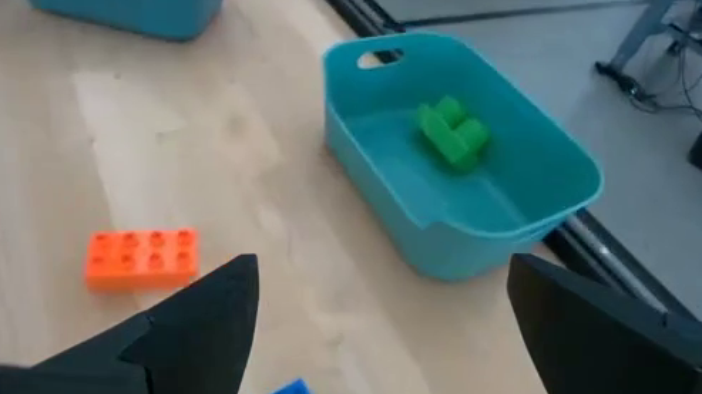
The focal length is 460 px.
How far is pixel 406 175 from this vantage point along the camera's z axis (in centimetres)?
38.9

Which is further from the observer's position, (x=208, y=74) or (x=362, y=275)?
(x=208, y=74)

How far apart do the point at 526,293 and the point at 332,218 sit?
0.253m

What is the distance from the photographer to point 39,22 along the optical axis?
0.425m

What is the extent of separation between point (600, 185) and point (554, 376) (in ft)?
0.819

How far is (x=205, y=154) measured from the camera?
36.2cm

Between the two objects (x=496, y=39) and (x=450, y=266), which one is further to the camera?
(x=496, y=39)

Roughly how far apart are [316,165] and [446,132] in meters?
0.111

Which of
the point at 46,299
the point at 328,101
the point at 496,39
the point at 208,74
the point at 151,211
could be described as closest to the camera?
the point at 46,299

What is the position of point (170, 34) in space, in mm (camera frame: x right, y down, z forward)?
(-173, -156, 434)

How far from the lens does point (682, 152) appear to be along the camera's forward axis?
2.002 metres

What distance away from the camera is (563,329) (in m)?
0.085

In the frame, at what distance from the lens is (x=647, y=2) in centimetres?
308.4

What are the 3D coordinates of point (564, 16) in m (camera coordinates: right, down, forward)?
(1.242, -1.053, 2.686)

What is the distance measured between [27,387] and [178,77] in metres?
0.417

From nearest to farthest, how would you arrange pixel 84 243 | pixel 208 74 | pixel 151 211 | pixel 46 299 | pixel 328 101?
pixel 46 299
pixel 84 243
pixel 151 211
pixel 328 101
pixel 208 74

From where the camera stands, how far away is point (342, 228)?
0.343 meters

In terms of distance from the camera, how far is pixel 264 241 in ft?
1.054

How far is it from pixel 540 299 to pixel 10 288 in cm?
29.4

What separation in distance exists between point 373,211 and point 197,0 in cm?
25.3

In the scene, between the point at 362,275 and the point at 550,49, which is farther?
the point at 550,49

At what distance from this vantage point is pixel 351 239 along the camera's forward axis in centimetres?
33.7

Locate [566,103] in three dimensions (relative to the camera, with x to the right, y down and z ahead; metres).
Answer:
(0.962, -0.421, 2.074)
